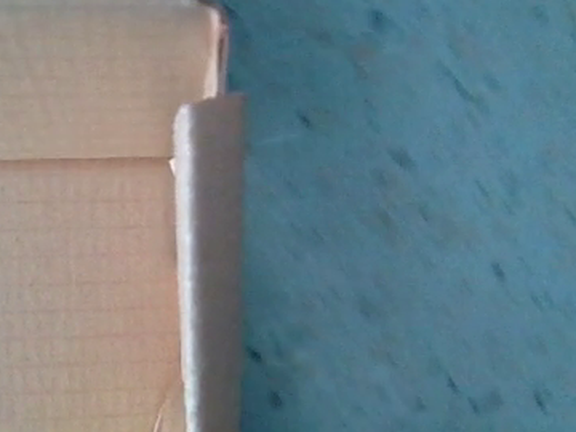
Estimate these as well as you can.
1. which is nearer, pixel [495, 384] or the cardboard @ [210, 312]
The cardboard @ [210, 312], it seems.
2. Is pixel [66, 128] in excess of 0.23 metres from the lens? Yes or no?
No.
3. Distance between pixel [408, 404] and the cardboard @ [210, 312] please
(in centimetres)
Close to 6.2 centimetres.
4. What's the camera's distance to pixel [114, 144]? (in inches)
Close to 3.7 inches.
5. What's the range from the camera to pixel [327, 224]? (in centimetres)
Maybe 10.5 centimetres.
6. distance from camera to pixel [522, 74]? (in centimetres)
About 11.3 centimetres.
